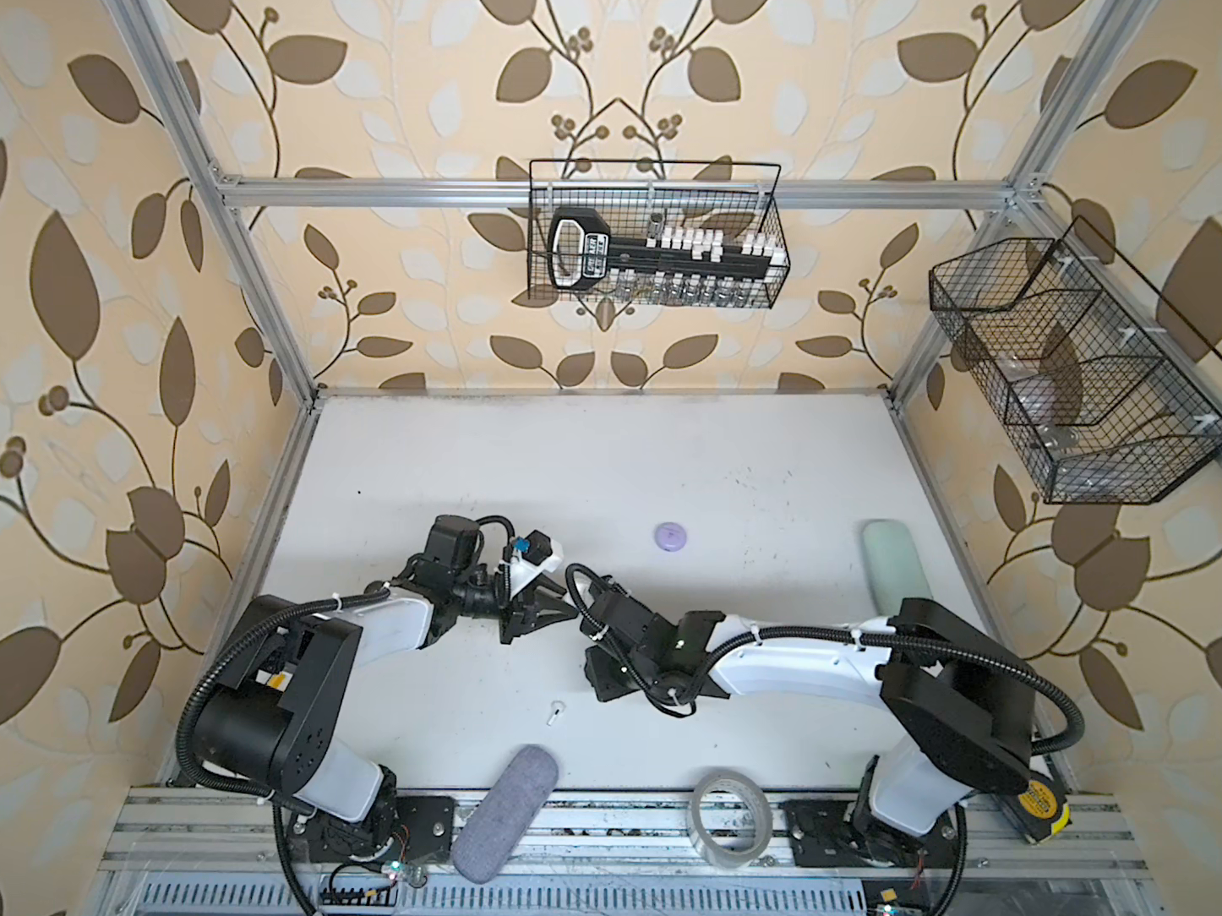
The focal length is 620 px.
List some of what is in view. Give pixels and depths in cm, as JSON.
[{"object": "purple earbud charging case", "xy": [669, 537], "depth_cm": 100.3}, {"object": "clear tape roll", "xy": [730, 815], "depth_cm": 76.6}, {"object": "grey fabric glasses case", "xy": [499, 820], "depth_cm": 72.9}]
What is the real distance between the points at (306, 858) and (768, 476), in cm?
87.8
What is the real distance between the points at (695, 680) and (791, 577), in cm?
44.4
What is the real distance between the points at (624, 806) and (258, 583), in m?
0.66
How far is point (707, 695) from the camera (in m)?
0.61
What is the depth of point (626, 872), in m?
0.73
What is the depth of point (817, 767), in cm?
80.6
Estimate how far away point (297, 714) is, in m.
0.45
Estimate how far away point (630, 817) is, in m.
0.77
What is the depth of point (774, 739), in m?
0.85
